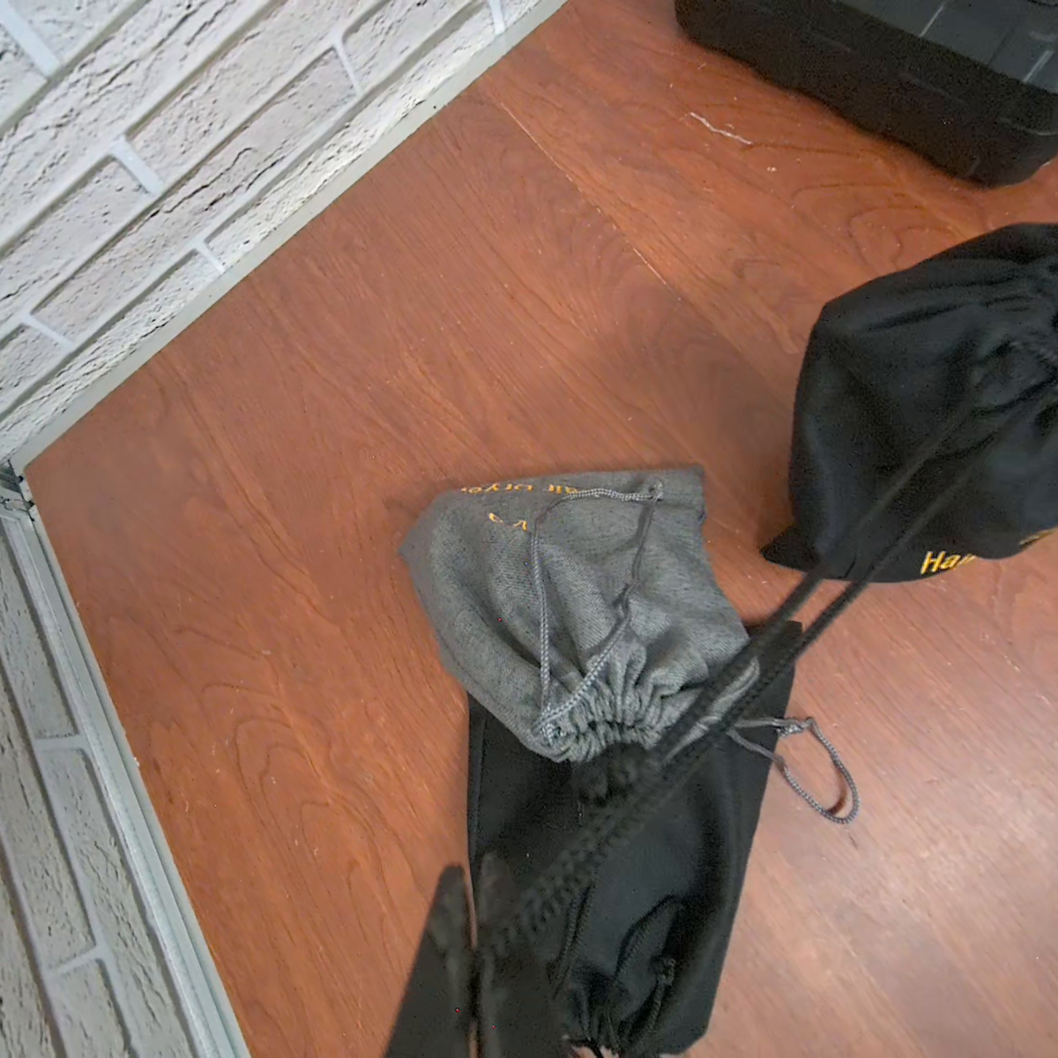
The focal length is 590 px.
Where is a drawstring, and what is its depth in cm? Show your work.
Position in the image: (553, 714)
Edges: (537, 596), (630, 620)
Size in the image = sqrt((630 - 537)^2 + (620 - 596)^2) = 96 px
Real size: about 4.0 cm
Distance from the camera = focal length * real size / size in the image = 590 * 4.0 / 96 = 24.6 cm
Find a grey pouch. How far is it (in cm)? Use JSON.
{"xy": [582, 614], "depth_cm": 23.5}
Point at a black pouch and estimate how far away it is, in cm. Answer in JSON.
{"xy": [1005, 346], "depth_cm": 18.4}
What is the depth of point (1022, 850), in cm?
31.2
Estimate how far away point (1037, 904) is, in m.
0.31
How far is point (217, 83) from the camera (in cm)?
43.9
